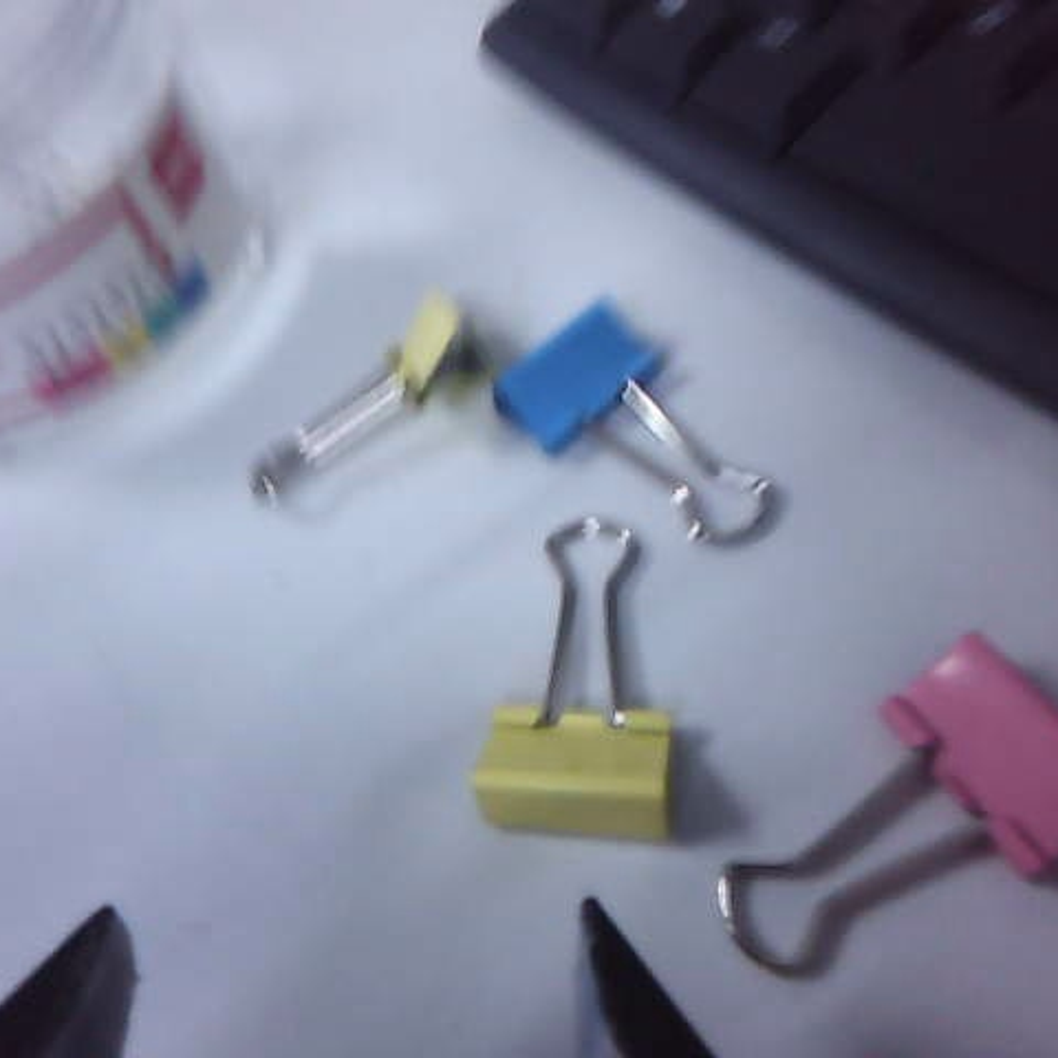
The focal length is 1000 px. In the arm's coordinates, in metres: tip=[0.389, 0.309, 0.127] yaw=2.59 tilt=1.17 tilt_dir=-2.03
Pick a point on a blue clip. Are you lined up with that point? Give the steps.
Blue clip: at (578, 375)
Going straight down, the gripper lands at: (452, 998)
Gap right in the image ≈ 0.023 m
Gap up in the image ≈ 0.095 m
Image right, in the arm's axes = (cos(yaw), sin(yaw)) = (cos(2.59), sin(2.59)) = (-0.852, 0.524)
Image up, in the arm's axes = (-sin(yaw), cos(yaw)) = (-0.524, -0.852)
Move = gap right × image right + gap up × image up = 0.023 × (-0.852, 0.524) + 0.095 × (-0.524, -0.852) = (-0.069, -0.069) m
Target = tip + move = (0.389, 0.309) + (-0.069, -0.069) = (0.320, 0.240) m
Length of the move = √((-0.069)² + (-0.069)²) = 0.098 m
Lined up (within 0.02 m)? 0.098 ≥ 0.02, so no
